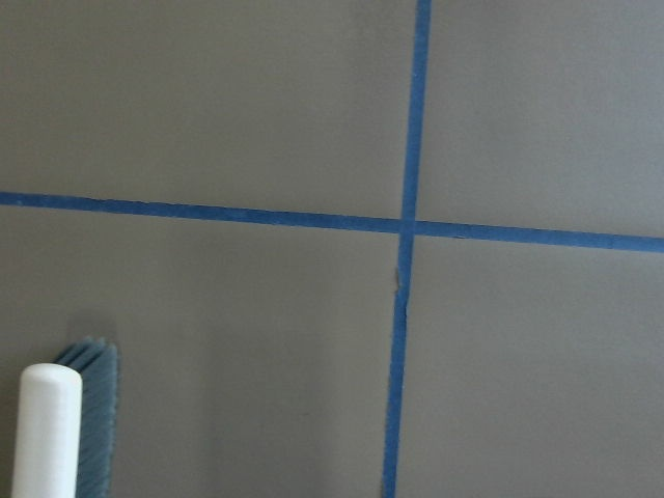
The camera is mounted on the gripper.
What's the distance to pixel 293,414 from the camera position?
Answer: I'd estimate 0.345 meters.
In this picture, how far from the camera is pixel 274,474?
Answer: 0.346 meters from the camera.
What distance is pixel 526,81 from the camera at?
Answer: Somewhere near 0.329 meters.
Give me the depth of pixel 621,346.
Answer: 0.327 meters, roughly.
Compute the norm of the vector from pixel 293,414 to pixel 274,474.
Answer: Best guess: 0.046 meters.
